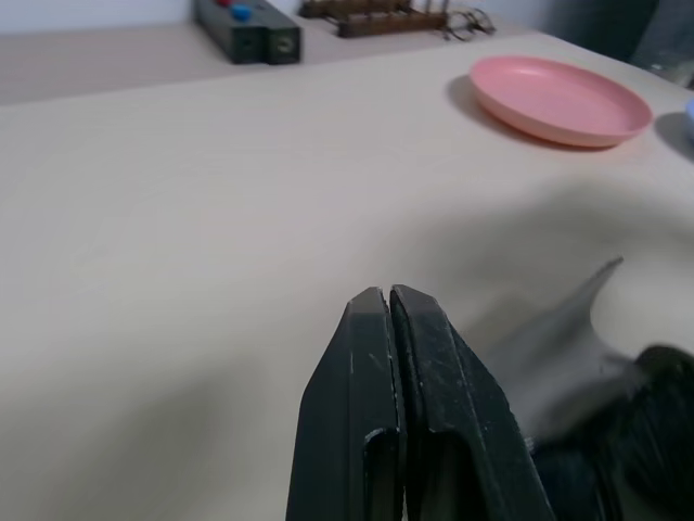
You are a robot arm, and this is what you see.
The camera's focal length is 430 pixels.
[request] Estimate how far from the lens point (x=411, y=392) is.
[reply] Close to 0.064 metres.
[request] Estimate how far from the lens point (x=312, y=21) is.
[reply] Close to 0.617 metres.
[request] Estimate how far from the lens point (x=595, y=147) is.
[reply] Close to 0.412 metres.
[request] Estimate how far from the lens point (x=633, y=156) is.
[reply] Close to 0.407 metres.
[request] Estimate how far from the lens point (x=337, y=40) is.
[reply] Close to 0.568 metres.
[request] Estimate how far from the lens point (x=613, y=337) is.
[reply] Close to 0.229 metres.
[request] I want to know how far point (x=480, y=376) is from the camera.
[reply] Roughly 0.068 metres from the viewpoint.
